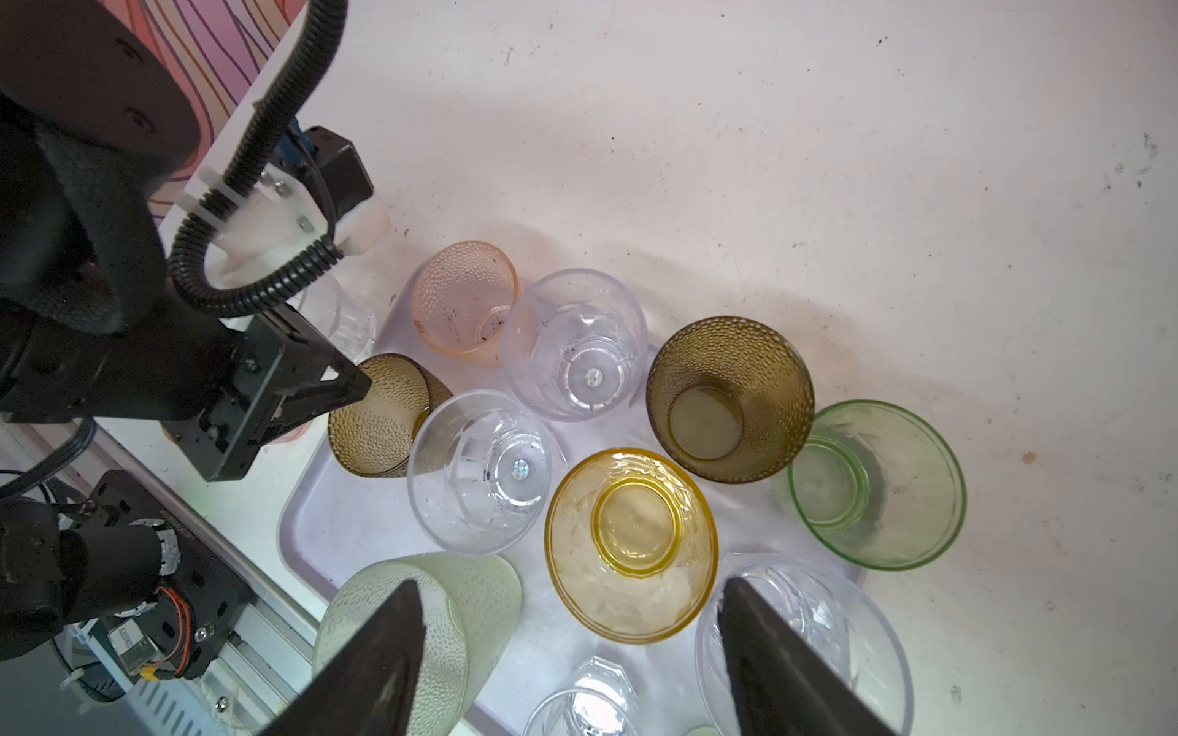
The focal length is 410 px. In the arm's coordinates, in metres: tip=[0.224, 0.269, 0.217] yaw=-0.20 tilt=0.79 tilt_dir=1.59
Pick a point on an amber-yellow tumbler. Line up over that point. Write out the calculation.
Amber-yellow tumbler: pixel (630, 541)
Going straight down, the gripper lands at: (624, 535)
Error right in the image ≈ 0.004 m
Error up in the image ≈ -0.003 m
Image right, in the arm's axes = (cos(yaw), sin(yaw)) = (cos(-0.20), sin(-0.20)) = (0.980, -0.199)
Image up, in the arm's axes = (-sin(yaw), cos(yaw)) = (0.199, 0.980)
Move = error right · image right + error up · image up = 0.004 · (0.980, -0.199) + (-0.003) · (0.199, 0.980) = (0.003, -0.004) m
Goal = tip + move = (0.224, 0.269) + (0.003, -0.004) = (0.227, 0.265) m
Length of the move = √(0.003² + (-0.004)²) = 0.005 m
Lined up before the move (within 0.02 m)? 0.005 < 0.02, so yes
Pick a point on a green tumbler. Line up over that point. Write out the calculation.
Green tumbler: pixel (877, 484)
Going straight down, the gripper lands at: (624, 535)
Error right in the image ≈ 0.153 m
Error up in the image ≈ 0.028 m
Image right, in the arm's axes = (cos(yaw), sin(yaw)) = (cos(-0.20), sin(-0.20)) = (0.980, -0.199)
Image up, in the arm's axes = (-sin(yaw), cos(yaw)) = (0.199, 0.980)
Move = error right · image right + error up · image up = 0.153 · (0.980, -0.199) + 0.028 · (0.199, 0.980) = (0.156, -0.003) m
Goal = tip + move = (0.224, 0.269) + (0.156, -0.003) = (0.380, 0.266) m
Length of the move = √(0.156² + (-0.003)²) = 0.156 m
Lined up before the move (within 0.02 m)? 0.156 ≥ 0.02, so no
